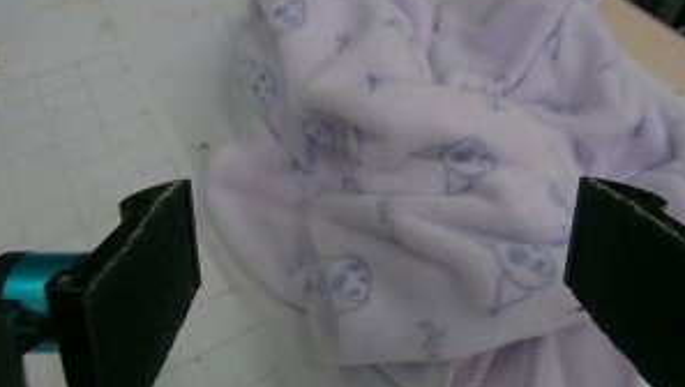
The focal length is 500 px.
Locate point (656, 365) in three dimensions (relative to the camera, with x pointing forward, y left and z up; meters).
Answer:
(0.078, -0.048, -0.027)

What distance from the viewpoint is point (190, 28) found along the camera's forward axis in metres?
0.305

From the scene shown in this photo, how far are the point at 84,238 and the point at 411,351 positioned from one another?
0.484ft

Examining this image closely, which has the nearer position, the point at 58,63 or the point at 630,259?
the point at 630,259

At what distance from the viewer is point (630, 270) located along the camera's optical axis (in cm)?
8.4

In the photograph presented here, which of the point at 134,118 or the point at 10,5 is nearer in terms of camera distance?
the point at 134,118

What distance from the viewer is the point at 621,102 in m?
0.221

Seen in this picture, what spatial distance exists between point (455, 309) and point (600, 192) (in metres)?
0.075

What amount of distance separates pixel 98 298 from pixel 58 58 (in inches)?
10.85

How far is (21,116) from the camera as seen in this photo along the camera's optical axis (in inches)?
10.19

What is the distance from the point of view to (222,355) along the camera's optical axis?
0.604 ft

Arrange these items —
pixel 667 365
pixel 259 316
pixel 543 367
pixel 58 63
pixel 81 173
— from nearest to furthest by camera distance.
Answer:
pixel 667 365 → pixel 543 367 → pixel 259 316 → pixel 81 173 → pixel 58 63

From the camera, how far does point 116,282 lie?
6.9cm

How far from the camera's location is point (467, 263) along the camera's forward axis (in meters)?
0.156

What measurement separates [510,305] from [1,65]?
30.1cm

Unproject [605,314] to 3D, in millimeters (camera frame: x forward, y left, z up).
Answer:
(90, -47, -22)

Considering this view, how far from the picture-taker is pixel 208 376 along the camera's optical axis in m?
0.180
